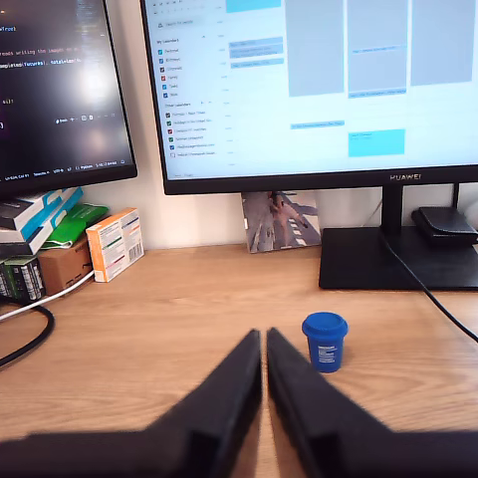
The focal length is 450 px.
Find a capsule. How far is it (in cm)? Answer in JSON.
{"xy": [325, 342], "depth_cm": 35.0}
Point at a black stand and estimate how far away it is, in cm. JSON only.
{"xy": [360, 263], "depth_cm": 53.2}
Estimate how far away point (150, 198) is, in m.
0.64
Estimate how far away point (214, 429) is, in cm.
7.9
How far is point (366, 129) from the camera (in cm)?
46.0
